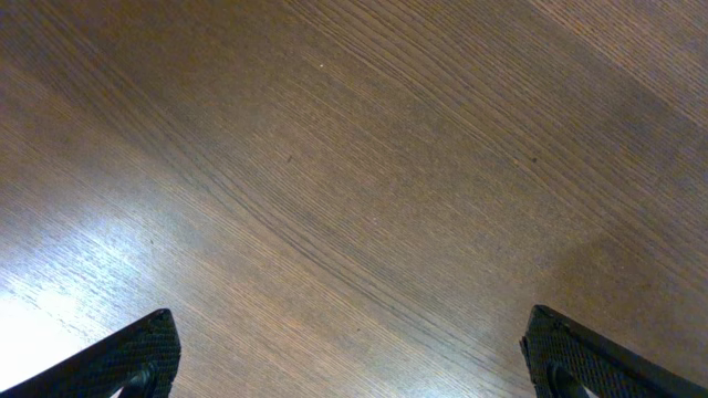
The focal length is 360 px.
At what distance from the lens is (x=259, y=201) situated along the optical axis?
0.313 metres

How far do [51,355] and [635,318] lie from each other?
1.802 feet

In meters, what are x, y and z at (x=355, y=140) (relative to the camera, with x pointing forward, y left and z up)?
(0.297, 0.000, 0.049)

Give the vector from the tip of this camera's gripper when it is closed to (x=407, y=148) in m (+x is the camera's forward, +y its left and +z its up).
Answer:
(0.199, -0.043, 0.076)

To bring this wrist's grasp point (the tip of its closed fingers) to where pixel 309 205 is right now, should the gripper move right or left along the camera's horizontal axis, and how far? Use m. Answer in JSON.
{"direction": "left", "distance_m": 0.039}

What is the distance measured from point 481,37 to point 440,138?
83mm

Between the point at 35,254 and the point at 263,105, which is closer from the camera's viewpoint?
the point at 263,105

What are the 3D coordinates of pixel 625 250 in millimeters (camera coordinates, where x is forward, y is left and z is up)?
(292, -221, -41)

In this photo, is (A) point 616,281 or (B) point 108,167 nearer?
(A) point 616,281

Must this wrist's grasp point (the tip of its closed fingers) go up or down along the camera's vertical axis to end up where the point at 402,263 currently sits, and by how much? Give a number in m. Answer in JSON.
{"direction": "down", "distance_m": 0.021}

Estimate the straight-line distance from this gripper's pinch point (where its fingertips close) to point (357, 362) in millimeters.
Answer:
261

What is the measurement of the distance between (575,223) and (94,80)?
1.397 ft

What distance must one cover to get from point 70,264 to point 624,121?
1.647 feet

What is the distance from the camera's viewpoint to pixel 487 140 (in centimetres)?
28.8

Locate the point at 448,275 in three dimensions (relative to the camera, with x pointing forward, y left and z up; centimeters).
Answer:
(30.8, -7.9, -6.5)

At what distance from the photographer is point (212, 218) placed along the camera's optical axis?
319 mm

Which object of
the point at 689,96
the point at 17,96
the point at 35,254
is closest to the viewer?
the point at 689,96

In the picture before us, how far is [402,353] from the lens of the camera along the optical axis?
32.4 cm

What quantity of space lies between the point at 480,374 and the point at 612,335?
0.116 metres

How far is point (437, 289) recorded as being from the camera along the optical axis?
0.311 meters

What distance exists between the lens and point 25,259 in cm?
34.3

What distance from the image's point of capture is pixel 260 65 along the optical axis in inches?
11.60

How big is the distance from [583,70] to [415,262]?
0.201m

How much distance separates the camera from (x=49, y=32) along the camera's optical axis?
30.6 centimetres

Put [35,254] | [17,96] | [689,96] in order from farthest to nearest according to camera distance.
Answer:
[35,254] > [17,96] > [689,96]

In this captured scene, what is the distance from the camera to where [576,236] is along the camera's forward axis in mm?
293

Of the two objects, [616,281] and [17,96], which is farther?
[17,96]
